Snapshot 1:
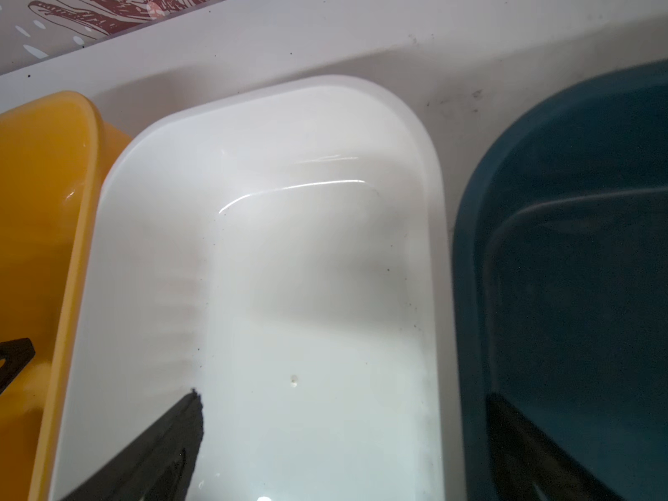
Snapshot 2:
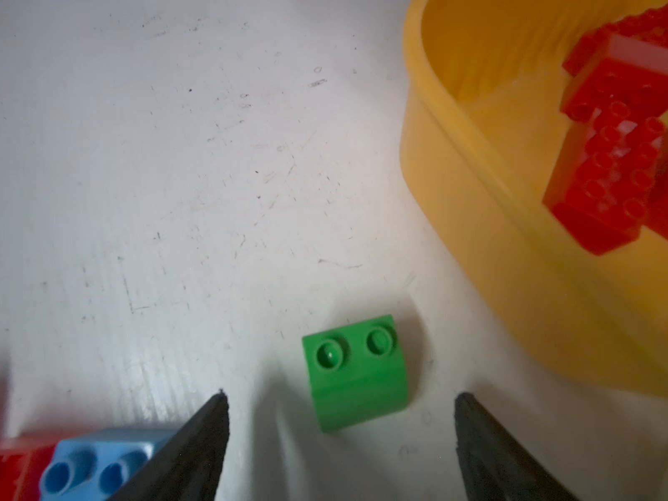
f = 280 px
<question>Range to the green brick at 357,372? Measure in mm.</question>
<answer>The picture puts the green brick at 357,372 at a depth of 90 millimetres.</answer>
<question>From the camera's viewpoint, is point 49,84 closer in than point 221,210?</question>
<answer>no</answer>
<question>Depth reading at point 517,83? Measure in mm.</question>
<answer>The camera sees point 517,83 at a depth of 164 millimetres.</answer>
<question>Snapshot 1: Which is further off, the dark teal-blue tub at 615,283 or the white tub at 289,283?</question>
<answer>Checking the dark teal-blue tub at 615,283 against the white tub at 289,283, the farther from the camera turns out to be the white tub.</answer>
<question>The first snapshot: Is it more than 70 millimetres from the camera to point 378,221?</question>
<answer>yes</answer>
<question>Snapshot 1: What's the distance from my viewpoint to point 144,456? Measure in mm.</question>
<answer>From where the picture was taken, point 144,456 is about 70 millimetres away.</answer>
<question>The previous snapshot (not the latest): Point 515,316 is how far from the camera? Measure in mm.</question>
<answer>The camera depth at point 515,316 is 126 millimetres.</answer>
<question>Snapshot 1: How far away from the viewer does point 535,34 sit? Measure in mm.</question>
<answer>The distance from the camera to point 535,34 is 145 millimetres.</answer>
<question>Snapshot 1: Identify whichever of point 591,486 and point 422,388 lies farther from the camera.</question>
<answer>Of point 591,486 and point 422,388, the one with the larger depth is point 422,388.</answer>
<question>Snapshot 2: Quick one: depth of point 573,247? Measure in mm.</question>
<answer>Seen from the camera, point 573,247 lies at a depth of 62 millimetres.</answer>
